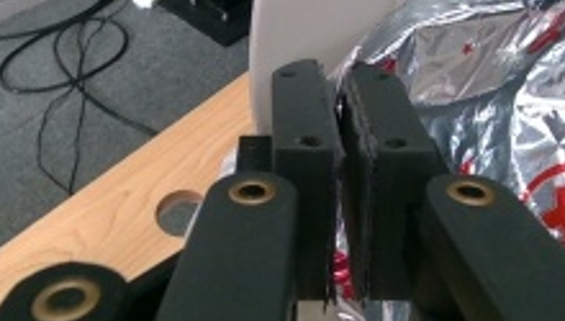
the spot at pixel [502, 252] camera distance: 6 cm
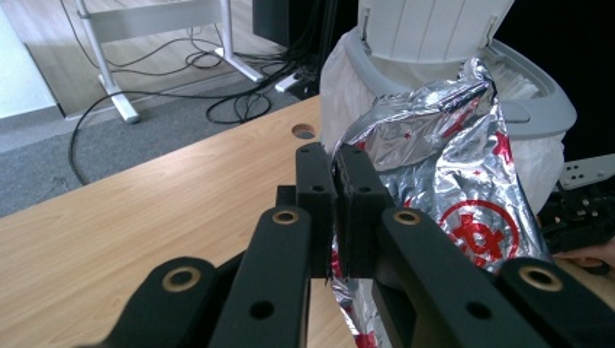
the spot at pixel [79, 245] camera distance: 39 cm
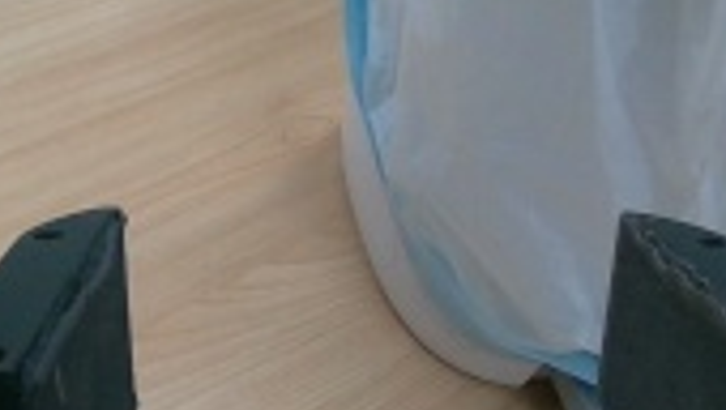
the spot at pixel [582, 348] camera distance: 27 cm
